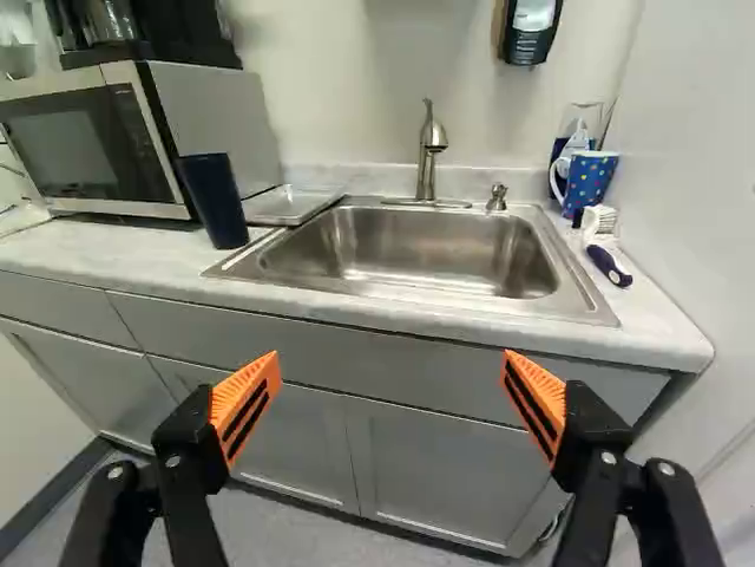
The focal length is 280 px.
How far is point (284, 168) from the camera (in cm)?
93.4
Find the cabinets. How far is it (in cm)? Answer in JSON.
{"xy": [307, 436], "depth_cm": 63.6}
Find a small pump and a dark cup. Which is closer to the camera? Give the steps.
Small pump: at (498, 197), depth: about 74.8 cm
Dark cup: at (215, 200), depth: about 51.0 cm
Comparison: 51.0 < 74.8
Closer to the camera: dark cup
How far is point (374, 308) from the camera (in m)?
0.390
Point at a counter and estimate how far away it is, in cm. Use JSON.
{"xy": [143, 262], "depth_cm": 52.1}
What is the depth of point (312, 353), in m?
0.467
